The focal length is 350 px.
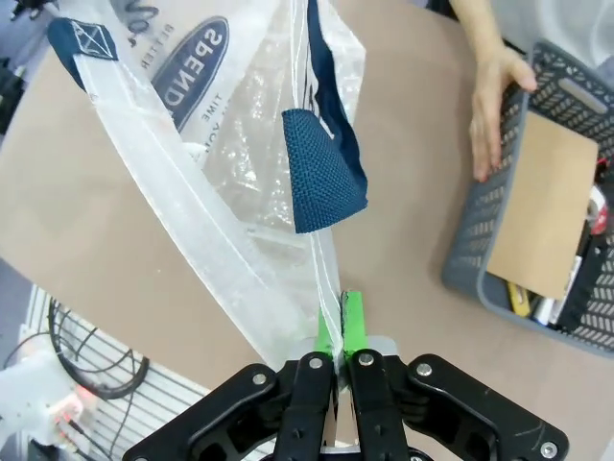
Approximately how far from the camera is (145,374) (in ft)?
1.804

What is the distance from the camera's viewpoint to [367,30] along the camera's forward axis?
1.345 feet

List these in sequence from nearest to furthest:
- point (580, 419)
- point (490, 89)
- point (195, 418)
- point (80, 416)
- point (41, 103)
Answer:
point (195, 418) → point (490, 89) → point (580, 419) → point (41, 103) → point (80, 416)

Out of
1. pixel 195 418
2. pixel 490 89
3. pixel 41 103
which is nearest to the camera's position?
pixel 195 418

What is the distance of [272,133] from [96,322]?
350mm

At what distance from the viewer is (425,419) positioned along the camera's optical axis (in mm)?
95

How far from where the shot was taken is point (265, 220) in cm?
36.8

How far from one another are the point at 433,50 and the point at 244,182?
307mm

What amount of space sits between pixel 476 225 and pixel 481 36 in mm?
212

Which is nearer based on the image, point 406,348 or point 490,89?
point 490,89

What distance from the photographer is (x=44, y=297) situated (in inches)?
22.82

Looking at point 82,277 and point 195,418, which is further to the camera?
point 82,277

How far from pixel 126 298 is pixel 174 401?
0.255 meters

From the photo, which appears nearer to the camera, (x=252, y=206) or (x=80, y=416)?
(x=252, y=206)

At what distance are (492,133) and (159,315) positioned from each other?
44.2 cm

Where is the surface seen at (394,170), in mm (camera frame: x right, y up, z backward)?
(104, 80, -400)

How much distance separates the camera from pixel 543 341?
1.248ft

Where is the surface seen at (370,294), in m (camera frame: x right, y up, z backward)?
(0.073, -0.066, -0.394)

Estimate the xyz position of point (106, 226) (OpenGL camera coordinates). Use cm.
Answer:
(-27.2, 1.5, -41.8)

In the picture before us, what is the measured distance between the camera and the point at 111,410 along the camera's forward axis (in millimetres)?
546

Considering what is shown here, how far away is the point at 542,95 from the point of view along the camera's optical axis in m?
0.337

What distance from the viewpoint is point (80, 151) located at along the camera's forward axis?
42.6cm

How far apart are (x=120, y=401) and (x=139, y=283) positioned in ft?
1.051
